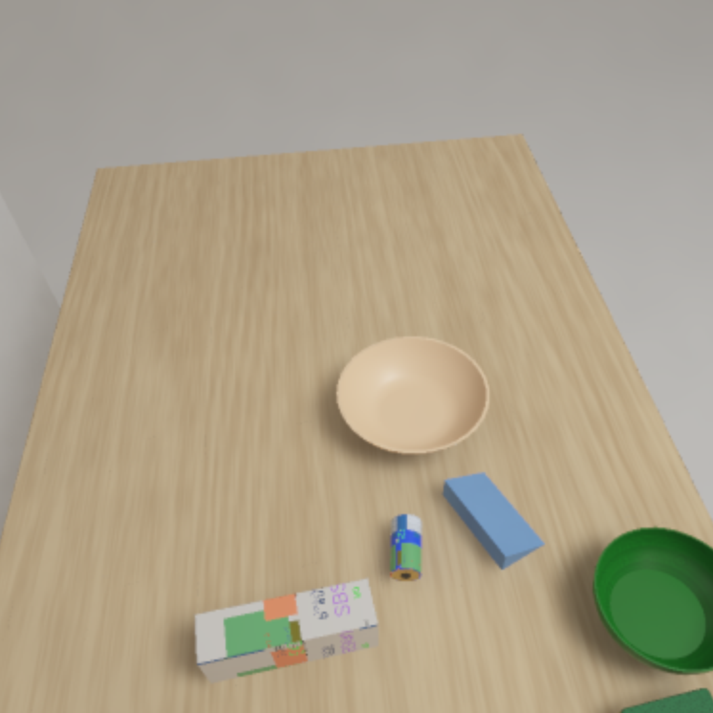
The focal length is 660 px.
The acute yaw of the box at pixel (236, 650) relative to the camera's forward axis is 81 deg.
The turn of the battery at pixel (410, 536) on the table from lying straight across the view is 87 deg.
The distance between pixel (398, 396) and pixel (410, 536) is 0.171 metres.
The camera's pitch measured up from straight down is 43 deg.
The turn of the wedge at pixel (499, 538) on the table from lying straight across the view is 60 deg.
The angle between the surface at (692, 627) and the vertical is 90 deg.
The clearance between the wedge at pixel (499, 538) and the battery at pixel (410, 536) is 0.037 metres.
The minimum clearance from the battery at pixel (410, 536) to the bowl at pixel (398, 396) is 0.057 metres.
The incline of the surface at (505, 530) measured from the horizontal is 29 deg.
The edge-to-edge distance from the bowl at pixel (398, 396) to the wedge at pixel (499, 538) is 0.027 metres.
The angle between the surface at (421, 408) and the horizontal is 0 deg.
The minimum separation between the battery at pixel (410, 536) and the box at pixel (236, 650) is 0.026 metres.
